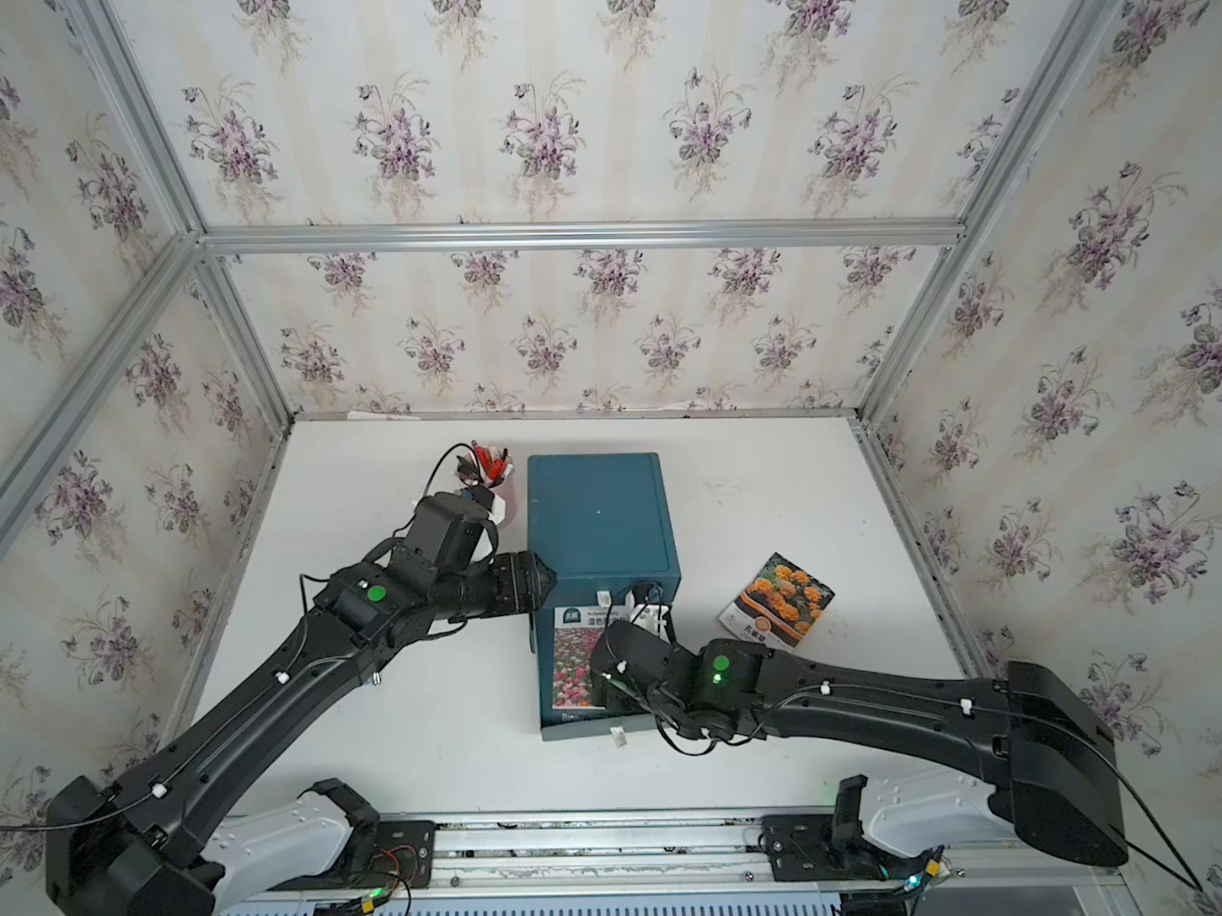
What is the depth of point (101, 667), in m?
0.776
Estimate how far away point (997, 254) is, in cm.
93.2
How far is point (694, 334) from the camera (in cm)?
114.4
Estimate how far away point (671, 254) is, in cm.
102.2
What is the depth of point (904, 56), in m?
0.811
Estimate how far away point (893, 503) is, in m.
1.131
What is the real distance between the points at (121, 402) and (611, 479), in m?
0.661
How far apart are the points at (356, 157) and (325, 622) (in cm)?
70.4
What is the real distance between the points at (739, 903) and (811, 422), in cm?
85.3
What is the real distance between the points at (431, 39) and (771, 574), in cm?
90.5
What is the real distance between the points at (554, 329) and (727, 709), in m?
0.773
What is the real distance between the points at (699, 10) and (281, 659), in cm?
87.7
